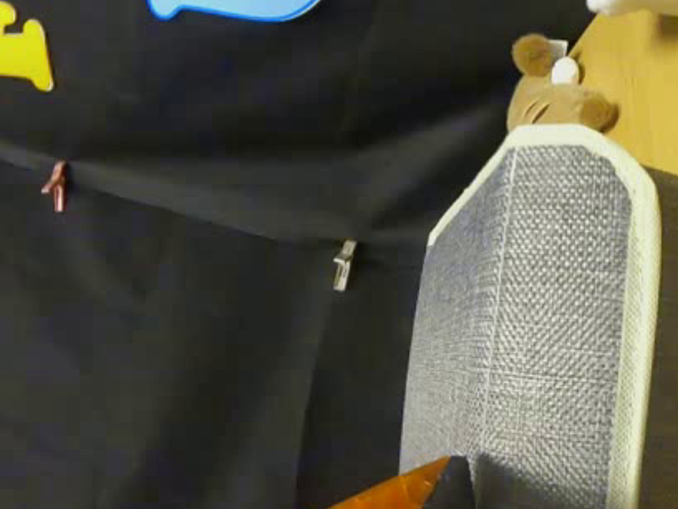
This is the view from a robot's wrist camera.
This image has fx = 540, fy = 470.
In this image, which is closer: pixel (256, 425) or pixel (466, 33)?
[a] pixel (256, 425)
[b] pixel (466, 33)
b
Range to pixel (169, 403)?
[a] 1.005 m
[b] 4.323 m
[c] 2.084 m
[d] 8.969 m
a
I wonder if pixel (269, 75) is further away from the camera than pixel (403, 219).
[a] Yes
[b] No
b
